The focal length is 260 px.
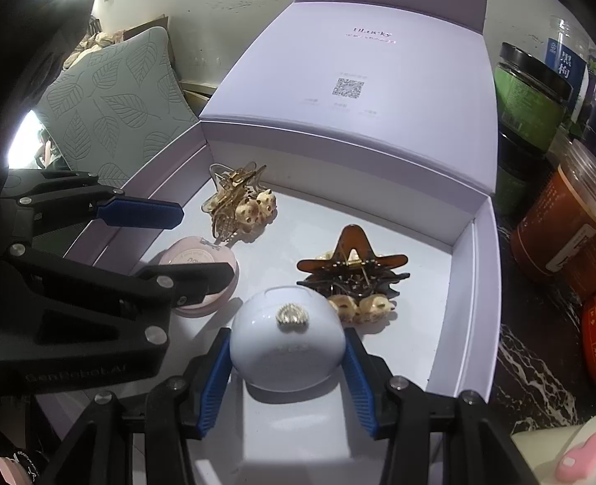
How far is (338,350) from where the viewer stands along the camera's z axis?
9.7cm

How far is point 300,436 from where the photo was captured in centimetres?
10.2

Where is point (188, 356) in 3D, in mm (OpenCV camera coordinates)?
(-64, 66, 128)

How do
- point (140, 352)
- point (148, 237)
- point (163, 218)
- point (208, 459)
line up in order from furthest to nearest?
point (148, 237)
point (163, 218)
point (208, 459)
point (140, 352)

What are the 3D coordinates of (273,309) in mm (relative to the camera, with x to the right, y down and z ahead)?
(-9, 25, 94)

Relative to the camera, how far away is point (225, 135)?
0.19m

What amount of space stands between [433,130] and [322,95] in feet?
0.26

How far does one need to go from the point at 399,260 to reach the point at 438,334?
2.22 inches

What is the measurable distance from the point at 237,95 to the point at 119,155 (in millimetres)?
575

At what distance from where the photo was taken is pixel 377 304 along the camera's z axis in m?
0.12

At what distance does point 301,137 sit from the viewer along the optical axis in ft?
0.53

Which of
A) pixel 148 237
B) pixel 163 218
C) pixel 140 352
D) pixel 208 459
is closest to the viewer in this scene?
pixel 140 352

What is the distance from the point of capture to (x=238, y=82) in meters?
0.18

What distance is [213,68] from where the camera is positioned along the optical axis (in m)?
0.62

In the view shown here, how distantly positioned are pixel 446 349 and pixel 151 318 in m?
0.14

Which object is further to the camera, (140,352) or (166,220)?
(166,220)

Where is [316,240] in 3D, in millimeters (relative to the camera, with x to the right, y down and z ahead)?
(12, -1, 174)

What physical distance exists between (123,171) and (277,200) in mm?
603

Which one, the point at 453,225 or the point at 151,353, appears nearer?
the point at 151,353

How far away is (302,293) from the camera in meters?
0.10

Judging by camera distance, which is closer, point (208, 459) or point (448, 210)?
point (208, 459)

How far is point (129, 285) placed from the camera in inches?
2.87

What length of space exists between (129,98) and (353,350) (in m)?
0.79
